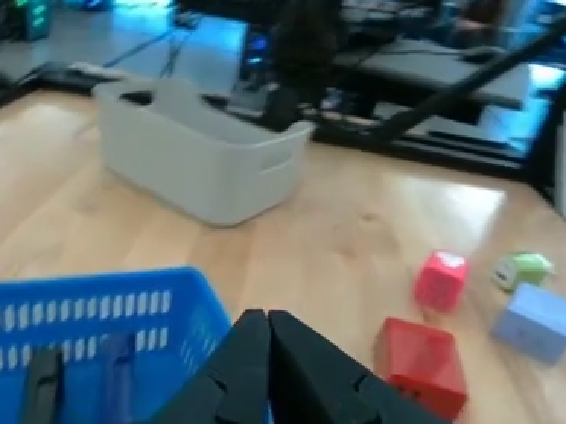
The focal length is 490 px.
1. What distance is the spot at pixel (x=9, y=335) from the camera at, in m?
0.239 metres, roughly.
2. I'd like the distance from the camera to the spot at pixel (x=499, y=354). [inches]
The depth is 14.8 inches.
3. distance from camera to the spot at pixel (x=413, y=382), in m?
The depth is 0.290 metres.
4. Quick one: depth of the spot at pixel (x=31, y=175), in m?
It's 0.465 metres away.
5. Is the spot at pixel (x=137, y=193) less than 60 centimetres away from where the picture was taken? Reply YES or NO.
YES
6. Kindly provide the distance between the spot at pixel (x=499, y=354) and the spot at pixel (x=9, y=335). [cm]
Around 33.1 centimetres.
